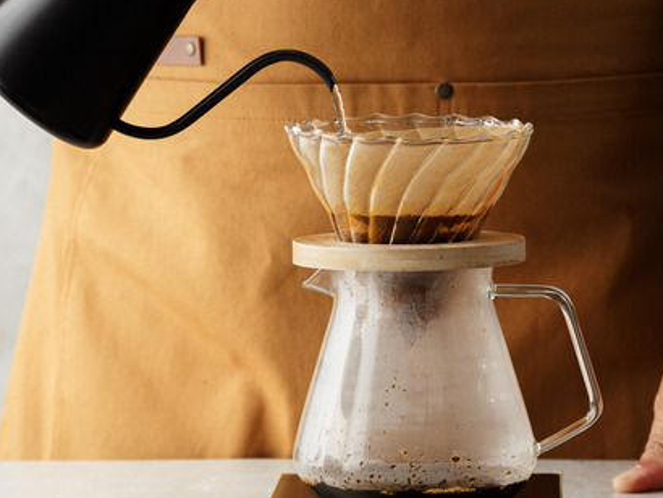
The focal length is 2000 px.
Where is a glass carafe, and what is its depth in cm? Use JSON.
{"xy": [421, 375], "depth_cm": 94.4}
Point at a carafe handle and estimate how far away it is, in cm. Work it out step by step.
Position in the image: (576, 346)
Endpoints: (537, 285), (586, 429)
Span in the image = √((586 − 537)² + (429 − 285)²) = 152 px
Physical span ≈ 7.5 cm
Distance = focal length × physical span ÷ span in the image = 2000 × 7.5 ÷ 152 = 98.7 cm
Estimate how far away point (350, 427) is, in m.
0.95
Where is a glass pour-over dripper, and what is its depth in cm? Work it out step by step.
Position in the image: (409, 173)
Endpoints: (306, 173), (513, 167)
Span in the image = √((513 − 306)² + (173 − 167)²) = 207 px
Physical span ≈ 9.7 cm
Distance = focal length × physical span ÷ span in the image = 2000 × 9.7 ÷ 207 = 93.7 cm
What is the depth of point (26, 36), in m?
0.92
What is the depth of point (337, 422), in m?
0.95
